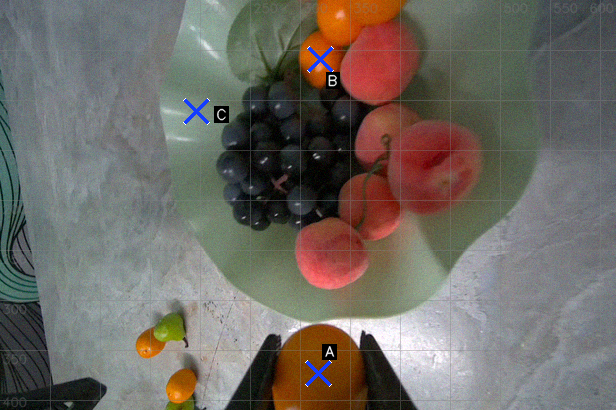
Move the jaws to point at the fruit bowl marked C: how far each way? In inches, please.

left 3.5 / up 2.7

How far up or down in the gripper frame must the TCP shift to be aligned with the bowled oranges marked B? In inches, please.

up 3.9

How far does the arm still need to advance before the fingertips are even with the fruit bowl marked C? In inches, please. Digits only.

5.3

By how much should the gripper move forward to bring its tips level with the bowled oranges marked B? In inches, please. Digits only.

4.9

